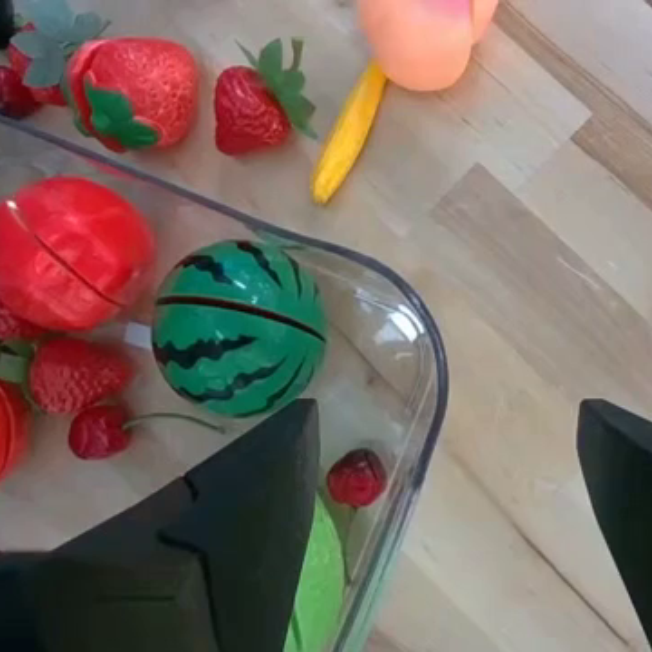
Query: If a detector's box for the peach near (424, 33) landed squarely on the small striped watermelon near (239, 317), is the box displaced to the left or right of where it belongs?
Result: left
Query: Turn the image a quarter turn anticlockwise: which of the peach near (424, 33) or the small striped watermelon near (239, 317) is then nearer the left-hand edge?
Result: the peach
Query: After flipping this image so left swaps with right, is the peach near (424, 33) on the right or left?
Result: left
